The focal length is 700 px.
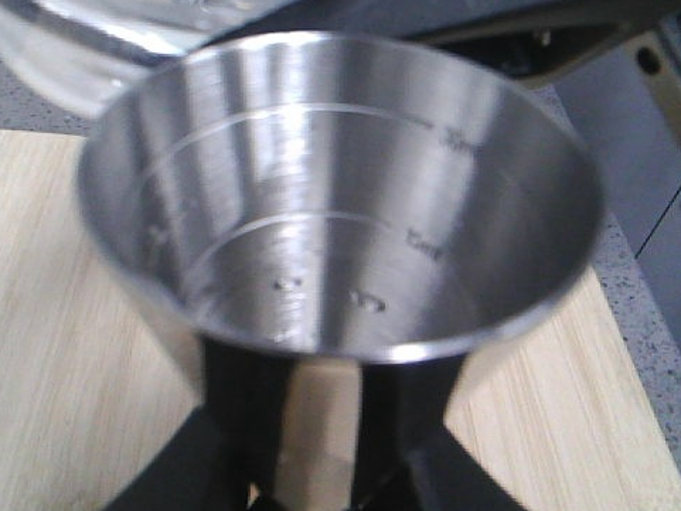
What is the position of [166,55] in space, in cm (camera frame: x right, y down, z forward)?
(-2.3, -2.6, 8.9)

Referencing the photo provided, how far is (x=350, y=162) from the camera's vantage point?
0.10 metres

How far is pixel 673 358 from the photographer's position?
0.27 meters

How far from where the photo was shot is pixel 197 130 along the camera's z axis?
0.286 feet

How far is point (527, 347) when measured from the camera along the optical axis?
24.0 centimetres

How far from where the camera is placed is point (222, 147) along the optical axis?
0.09m

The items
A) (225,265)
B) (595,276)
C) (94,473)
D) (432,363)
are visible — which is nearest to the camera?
(432,363)

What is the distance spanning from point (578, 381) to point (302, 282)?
150 millimetres

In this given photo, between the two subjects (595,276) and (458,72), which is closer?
(458,72)

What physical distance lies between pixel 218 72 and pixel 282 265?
0.04 meters

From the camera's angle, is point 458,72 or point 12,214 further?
point 12,214

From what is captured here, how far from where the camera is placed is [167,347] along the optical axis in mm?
65

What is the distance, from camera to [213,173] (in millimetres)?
93

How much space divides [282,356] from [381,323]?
6.3 cm

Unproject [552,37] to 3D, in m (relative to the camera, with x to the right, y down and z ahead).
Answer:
(0.035, -0.036, 0.115)

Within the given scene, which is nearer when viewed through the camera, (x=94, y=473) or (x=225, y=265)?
(x=225, y=265)

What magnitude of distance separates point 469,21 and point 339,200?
0.103ft

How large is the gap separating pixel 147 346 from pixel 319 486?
14.7 cm

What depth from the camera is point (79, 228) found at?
244 mm

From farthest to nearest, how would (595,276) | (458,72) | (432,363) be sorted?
1. (595,276)
2. (458,72)
3. (432,363)

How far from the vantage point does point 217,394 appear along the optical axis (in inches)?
2.59

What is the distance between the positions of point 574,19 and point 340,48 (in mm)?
32

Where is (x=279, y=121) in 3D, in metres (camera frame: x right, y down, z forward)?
(-0.008, -0.018, 0.093)
